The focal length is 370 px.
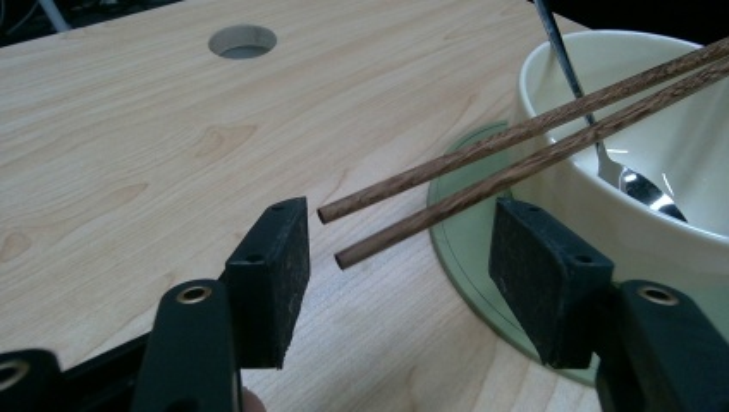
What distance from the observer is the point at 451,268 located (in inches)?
6.59

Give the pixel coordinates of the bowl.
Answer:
(635, 162)

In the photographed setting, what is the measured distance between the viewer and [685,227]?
0.104 meters

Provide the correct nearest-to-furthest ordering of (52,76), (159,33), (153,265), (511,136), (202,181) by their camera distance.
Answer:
(511,136) → (153,265) → (202,181) → (52,76) → (159,33)

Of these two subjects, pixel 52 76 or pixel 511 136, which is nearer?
pixel 511 136

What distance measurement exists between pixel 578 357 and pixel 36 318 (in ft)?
0.620

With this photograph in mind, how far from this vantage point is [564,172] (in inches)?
4.72

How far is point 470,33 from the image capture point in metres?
0.308

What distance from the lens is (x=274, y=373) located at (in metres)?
0.140

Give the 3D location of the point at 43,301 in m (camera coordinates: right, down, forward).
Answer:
(-0.132, 0.039, 0.152)

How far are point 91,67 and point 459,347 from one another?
289mm

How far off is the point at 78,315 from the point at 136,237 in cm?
3.9

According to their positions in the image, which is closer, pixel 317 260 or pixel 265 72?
pixel 317 260

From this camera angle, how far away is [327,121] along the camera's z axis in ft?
0.755

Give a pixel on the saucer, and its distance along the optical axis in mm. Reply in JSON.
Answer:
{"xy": [468, 249], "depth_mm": 173}

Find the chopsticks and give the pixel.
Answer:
(482, 146)

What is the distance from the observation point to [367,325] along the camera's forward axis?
153 mm

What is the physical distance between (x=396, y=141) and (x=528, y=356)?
0.132 meters

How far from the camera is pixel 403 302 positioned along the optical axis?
6.32 inches

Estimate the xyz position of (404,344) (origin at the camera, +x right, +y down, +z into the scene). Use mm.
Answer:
(16, 55, 150)
